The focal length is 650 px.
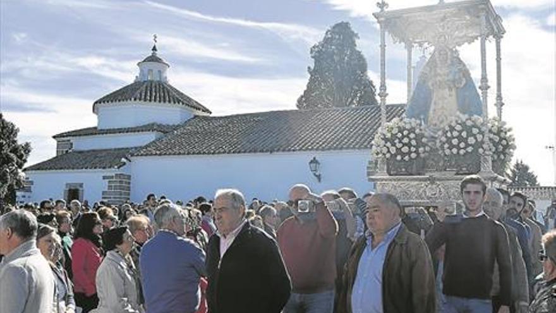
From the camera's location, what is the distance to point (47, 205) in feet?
47.2

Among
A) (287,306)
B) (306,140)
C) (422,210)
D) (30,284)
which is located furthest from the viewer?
(306,140)

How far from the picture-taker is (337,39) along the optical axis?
42281 millimetres

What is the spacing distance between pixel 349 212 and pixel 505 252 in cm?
181

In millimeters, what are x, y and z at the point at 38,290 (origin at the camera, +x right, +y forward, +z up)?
(-1597, 4355, -894)

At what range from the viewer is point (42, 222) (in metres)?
9.06

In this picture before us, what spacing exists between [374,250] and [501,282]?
5.44 ft

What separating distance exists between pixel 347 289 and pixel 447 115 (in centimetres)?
719

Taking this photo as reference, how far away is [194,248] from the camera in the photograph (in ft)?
18.1

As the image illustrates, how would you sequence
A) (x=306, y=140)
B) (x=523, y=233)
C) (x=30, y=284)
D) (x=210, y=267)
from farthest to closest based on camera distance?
(x=306, y=140), (x=523, y=233), (x=210, y=267), (x=30, y=284)

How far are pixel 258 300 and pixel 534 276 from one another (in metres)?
4.81

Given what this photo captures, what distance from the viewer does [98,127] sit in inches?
1384

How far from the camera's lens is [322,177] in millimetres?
25031

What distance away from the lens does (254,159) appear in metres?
26.9

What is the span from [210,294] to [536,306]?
2.37 m

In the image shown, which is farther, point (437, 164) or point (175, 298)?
point (437, 164)

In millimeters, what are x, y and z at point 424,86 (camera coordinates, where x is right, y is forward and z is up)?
(2691, 11953, 1285)

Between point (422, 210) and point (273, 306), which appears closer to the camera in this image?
point (273, 306)

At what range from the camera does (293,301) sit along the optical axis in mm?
6461

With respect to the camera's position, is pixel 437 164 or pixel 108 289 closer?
pixel 108 289

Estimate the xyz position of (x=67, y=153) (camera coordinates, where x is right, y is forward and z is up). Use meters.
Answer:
(-11.09, 34.34, 0.17)

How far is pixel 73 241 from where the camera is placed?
7613 mm

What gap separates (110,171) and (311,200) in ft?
82.4
